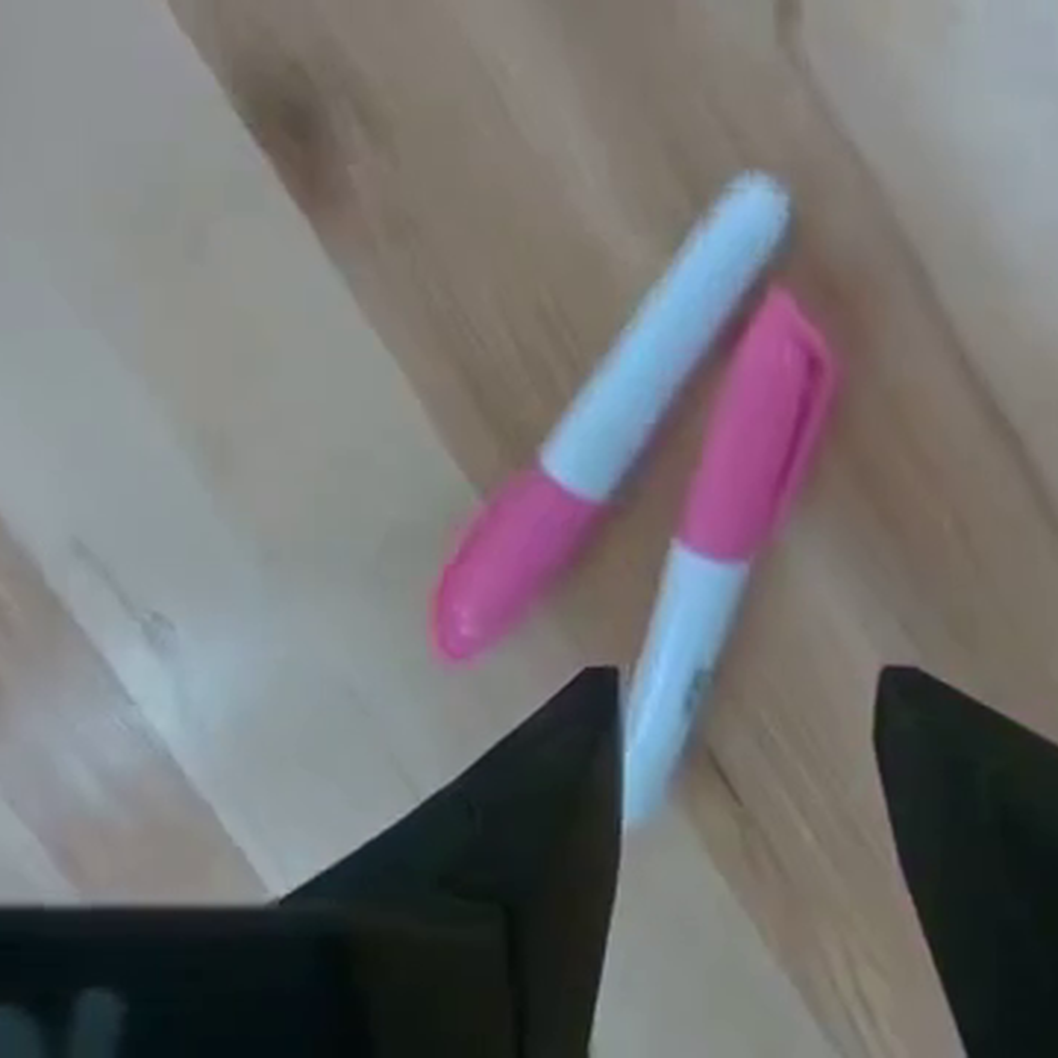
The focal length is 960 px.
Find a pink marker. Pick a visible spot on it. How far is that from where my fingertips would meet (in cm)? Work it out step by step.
Where the fingertips would meet: at (752, 695), depth ≈ 10.9 cm
Pink marker: at (521, 542), depth ≈ 15.3 cm
Ahead = object depth − fingertip depth = 15.3 − 10.9 = 4.4 cm
Right of the fingertips ≈ -3.3 cm
Down from the fingertips ≈ -1.7 cm
Distance = √(ahead² + right² + down²) = √(4.4² + (-3.3)² + (-1.7)²) = 5.8 cm
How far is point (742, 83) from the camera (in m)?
0.13
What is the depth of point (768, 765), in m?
0.16
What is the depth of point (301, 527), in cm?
16.6
